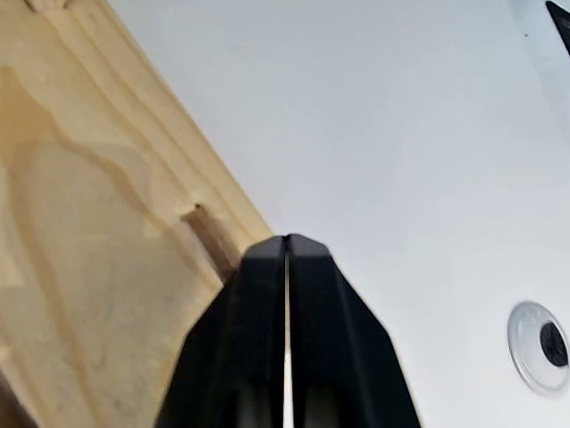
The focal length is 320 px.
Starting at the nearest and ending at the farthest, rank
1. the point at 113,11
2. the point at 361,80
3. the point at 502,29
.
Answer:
the point at 113,11
the point at 361,80
the point at 502,29

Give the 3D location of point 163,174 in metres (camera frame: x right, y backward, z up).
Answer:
(-0.053, -0.139, 0.017)

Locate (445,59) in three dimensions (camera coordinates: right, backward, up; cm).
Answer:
(14.4, -30.1, 13.9)

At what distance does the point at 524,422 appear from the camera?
0.614ft

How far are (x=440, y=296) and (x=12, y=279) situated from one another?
0.21 meters

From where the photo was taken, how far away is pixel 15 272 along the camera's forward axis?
4.18 inches

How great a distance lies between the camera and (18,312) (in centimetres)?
10.3

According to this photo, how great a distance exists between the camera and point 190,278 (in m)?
0.13

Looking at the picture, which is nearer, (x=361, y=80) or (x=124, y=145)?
(x=124, y=145)

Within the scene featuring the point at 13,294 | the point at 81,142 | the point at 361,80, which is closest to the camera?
the point at 13,294

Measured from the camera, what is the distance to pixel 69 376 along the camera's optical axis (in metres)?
0.10

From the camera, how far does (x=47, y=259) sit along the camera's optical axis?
0.11 meters

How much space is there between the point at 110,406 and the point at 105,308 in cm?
3.3

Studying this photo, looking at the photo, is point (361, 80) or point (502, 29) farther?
point (502, 29)

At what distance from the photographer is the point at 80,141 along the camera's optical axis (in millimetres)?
132

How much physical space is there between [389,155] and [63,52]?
191 millimetres

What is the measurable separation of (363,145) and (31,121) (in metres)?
0.18

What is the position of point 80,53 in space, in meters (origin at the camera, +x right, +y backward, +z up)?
(-0.093, -0.148, 0.073)

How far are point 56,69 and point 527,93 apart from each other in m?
0.41

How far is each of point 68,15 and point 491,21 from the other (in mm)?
414

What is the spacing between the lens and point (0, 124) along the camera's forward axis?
0.12 metres

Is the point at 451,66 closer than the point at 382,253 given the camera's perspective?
No

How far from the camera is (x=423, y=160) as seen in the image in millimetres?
237
